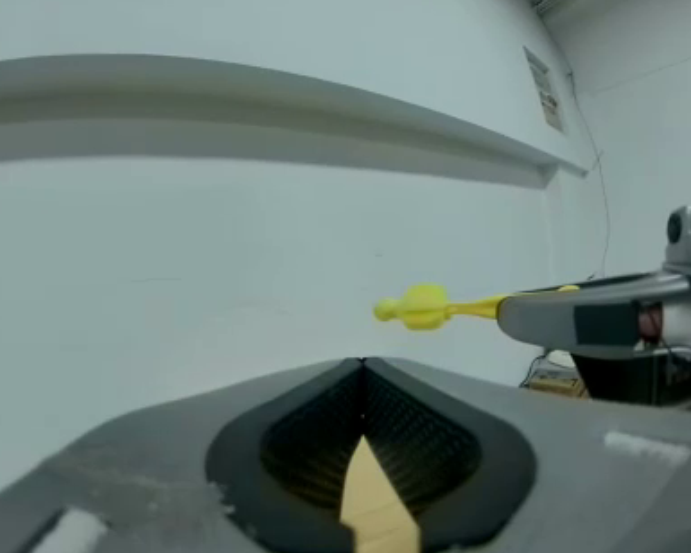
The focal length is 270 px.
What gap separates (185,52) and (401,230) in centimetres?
69.7

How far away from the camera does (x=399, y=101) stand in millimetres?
589

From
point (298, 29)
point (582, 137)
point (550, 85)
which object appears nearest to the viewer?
point (298, 29)

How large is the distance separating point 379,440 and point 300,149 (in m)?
0.653

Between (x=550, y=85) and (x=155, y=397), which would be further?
(x=550, y=85)

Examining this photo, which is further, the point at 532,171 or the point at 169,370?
the point at 532,171

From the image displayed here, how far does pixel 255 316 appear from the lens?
0.611 meters

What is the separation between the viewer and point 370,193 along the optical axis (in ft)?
2.404

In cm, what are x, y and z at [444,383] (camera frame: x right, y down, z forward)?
(3.3, 3.7, 8.9)

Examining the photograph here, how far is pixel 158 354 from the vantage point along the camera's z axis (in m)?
0.514

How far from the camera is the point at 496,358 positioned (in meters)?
1.086

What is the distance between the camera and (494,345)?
1.071 m

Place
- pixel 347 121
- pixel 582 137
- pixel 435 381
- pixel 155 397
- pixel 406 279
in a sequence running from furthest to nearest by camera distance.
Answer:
1. pixel 582 137
2. pixel 406 279
3. pixel 347 121
4. pixel 155 397
5. pixel 435 381

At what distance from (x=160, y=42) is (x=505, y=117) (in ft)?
3.696

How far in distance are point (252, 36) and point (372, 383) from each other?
2.061 feet

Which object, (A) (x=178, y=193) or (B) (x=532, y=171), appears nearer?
(A) (x=178, y=193)

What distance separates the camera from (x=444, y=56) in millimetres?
668

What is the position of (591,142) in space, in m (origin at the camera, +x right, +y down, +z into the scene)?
(1.806, -0.875, 1.391)

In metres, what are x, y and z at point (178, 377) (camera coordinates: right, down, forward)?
(-0.354, 0.231, 0.537)

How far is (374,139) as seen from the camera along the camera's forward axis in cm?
72.6

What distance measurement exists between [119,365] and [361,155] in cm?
78.0

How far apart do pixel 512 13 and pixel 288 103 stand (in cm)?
170.6

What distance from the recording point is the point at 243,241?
1.909ft
